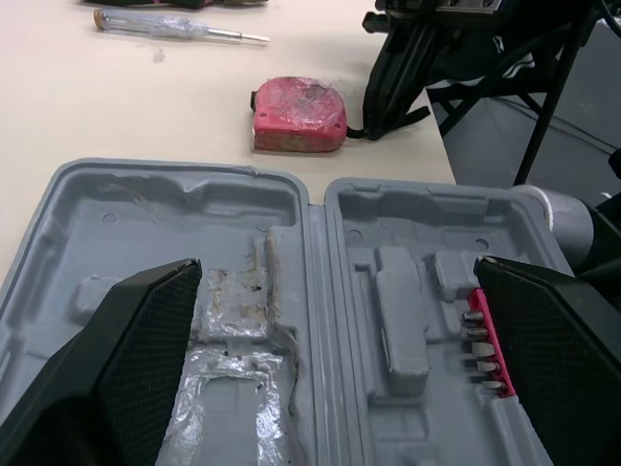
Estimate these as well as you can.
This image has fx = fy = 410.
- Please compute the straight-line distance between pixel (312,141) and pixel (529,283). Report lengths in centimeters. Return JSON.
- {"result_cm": 19.0}
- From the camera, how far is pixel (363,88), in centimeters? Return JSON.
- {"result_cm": 30.9}
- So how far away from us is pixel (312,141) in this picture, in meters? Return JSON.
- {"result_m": 0.252}
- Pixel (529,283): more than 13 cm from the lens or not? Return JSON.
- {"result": false}
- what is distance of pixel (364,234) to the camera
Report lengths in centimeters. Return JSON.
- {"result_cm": 20.8}
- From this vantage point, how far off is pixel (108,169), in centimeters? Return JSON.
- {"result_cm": 20.0}
